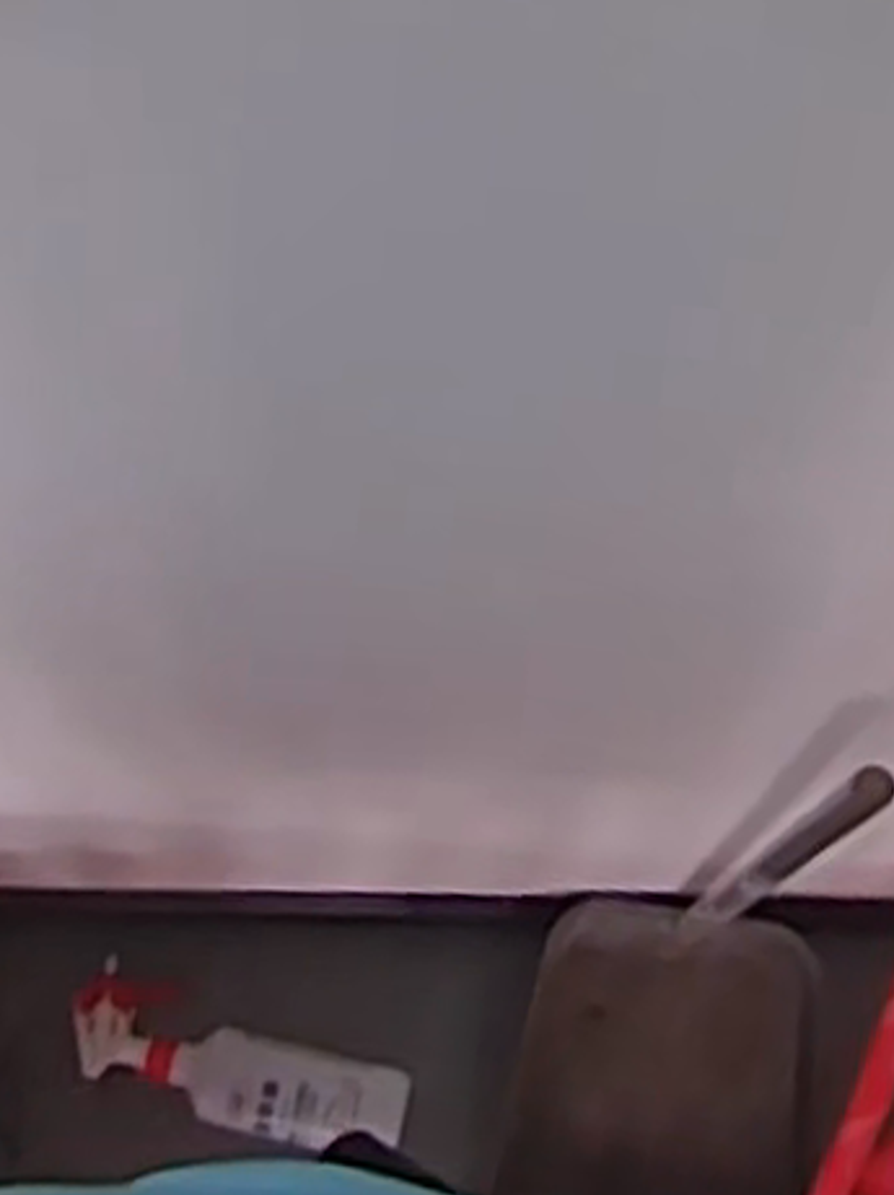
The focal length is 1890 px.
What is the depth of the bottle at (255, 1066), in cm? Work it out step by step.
Edge pixels: (71, 1007), (402, 1134)
True span ≈ 26.2 cm
Span in pixels = √((402 − 71)² + (1134 − 1007)²) = 355 px
Depth = focal length × true span ÷ span in pixels = 1890 × 26.2 ÷ 355 = 139.5 cm
